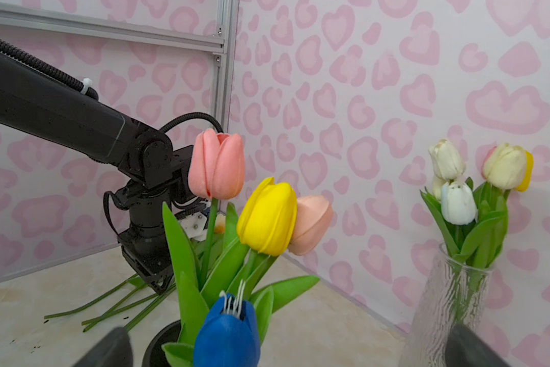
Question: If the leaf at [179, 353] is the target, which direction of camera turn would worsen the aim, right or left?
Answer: right

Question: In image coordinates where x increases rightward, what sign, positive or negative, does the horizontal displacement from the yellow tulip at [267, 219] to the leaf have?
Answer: negative

